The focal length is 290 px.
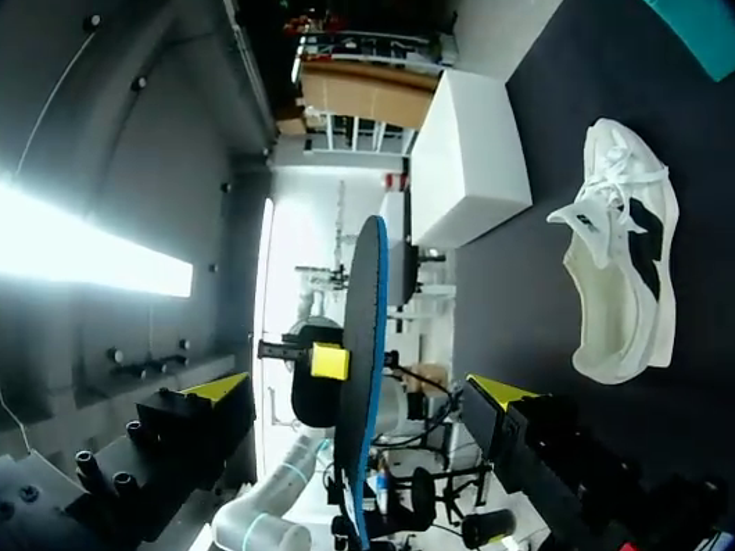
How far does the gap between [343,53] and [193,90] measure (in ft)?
6.472

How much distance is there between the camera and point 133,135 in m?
1.922

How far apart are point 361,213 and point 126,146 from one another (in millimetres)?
3723

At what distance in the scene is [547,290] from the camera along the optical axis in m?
0.417

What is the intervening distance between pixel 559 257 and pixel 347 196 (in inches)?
187.62

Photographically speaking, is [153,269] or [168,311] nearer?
[153,269]

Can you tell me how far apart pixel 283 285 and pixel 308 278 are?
3.147 m

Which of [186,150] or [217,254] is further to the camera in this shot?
[217,254]

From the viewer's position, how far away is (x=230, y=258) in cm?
458.1

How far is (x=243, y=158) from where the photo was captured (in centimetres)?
475.0

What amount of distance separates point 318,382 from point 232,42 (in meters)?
4.107

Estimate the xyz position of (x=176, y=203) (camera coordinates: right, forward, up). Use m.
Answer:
(-2.367, 3.026, 0.903)

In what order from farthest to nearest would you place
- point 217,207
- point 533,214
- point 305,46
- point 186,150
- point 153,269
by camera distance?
point 217,207 → point 186,150 → point 305,46 → point 153,269 → point 533,214

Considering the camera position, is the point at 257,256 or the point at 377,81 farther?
the point at 257,256

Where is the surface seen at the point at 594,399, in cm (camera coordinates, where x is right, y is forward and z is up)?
(30.0, 27.5, -16.2)

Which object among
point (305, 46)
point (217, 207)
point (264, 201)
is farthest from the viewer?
point (264, 201)

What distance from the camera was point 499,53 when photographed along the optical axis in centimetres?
166.9

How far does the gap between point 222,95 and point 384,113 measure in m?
2.277

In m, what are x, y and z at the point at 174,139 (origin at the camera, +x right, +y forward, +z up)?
(-2.286, 2.660, 1.621)

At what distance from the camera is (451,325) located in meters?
2.873

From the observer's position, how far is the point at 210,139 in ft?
11.621

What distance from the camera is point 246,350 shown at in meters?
4.501

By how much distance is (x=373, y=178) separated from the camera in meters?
5.010
